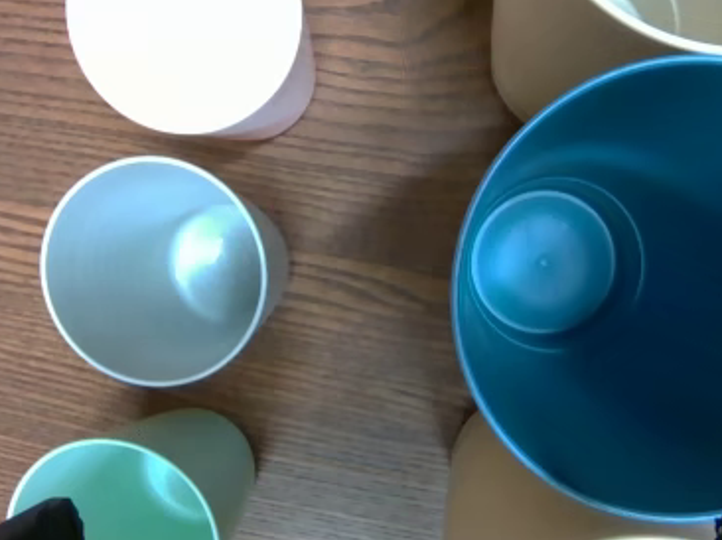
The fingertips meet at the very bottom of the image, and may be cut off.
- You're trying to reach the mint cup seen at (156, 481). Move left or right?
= left
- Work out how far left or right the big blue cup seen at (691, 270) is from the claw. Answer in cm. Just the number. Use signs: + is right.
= 9.8
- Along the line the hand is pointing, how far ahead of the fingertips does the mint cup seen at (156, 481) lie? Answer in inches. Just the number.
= 6.5
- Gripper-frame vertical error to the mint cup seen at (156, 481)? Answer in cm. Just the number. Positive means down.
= 13.7
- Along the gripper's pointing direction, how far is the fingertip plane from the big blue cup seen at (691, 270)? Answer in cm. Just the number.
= 12.8
